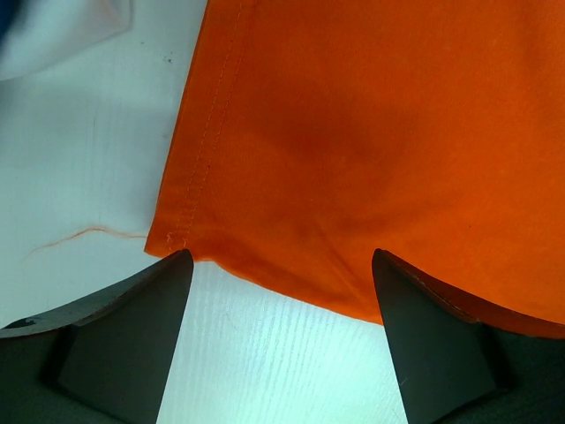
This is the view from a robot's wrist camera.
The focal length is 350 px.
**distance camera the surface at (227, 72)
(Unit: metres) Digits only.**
0.152

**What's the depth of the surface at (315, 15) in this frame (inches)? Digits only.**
5.6

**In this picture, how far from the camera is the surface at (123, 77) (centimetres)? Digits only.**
15.6

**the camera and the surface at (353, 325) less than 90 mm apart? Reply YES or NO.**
NO

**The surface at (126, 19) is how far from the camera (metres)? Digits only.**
0.144

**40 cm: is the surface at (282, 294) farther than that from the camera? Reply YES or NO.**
NO

